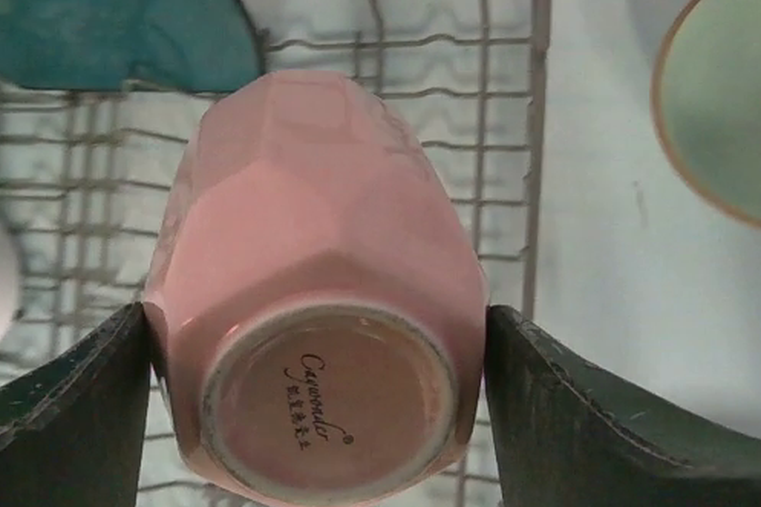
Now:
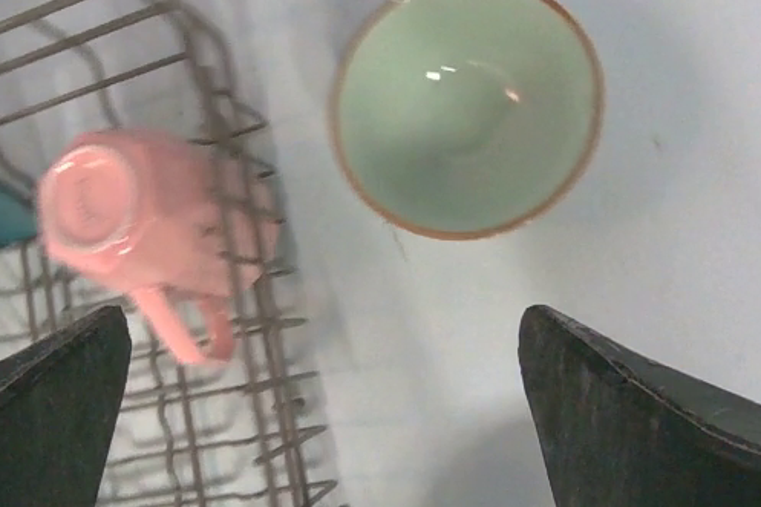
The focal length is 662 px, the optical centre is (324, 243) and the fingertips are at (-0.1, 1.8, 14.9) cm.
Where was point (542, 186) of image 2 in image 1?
out of view
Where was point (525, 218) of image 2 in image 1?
out of view
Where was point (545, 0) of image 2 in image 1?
out of view
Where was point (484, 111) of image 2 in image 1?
out of view
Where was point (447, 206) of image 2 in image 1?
[736, 185]
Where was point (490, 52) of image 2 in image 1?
out of view
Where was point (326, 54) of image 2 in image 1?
out of view
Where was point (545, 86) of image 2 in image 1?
out of view
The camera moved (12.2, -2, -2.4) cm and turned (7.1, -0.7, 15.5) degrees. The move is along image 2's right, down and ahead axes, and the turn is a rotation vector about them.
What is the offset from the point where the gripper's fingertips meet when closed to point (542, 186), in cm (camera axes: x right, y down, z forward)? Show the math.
Match in image 1: out of view, so can't triangulate
Estimated depth ≈ 28.6 cm
Right of the camera = (x - centre x) · depth / focal length = (542 - 324) · 28.6 / 662 = 9.4 cm
Down from the camera = (y - centre y) · depth / focal length = (186 - 243) · 28.6 / 662 = -2.5 cm
Offset = (right, down, depth) - fingertips = (9.4, -2.5, 28.6) - (-0.1, 1.8, 14.9) = (9.5, -4.3, 13.7) cm
Between the fingers? no
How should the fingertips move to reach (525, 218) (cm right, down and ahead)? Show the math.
Match in image 1: out of view, so can't triangulate
Estimated depth ≈ 28.3 cm
Right of the camera = (x - centre x) · depth / focal length = (525 - 324) · 28.3 / 662 = 8.6 cm
Down from the camera = (y - centre y) · depth / focal length = (218 - 243) · 28.3 / 662 = -1.1 cm
Offset = (right, down, depth) - fingertips = (8.6, -1.1, 28.3) - (-0.1, 1.8, 14.9) = (8.7, -2.9, 13.4) cm
Between the fingers? no
